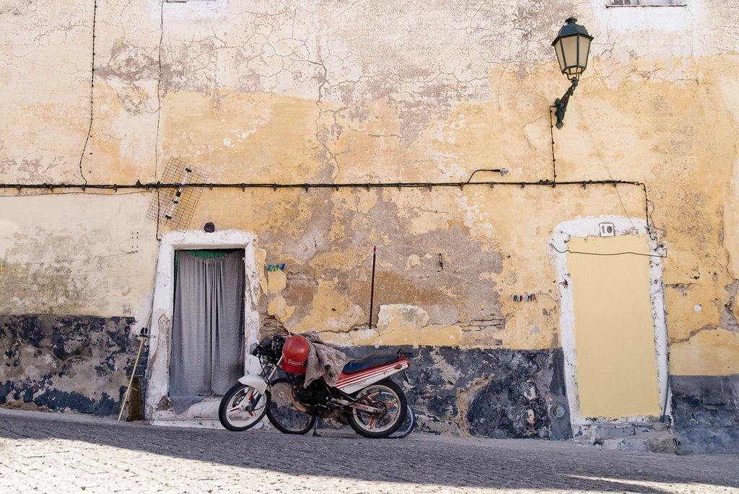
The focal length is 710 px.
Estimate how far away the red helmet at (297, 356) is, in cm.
626.2
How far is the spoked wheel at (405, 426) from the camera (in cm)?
665.6
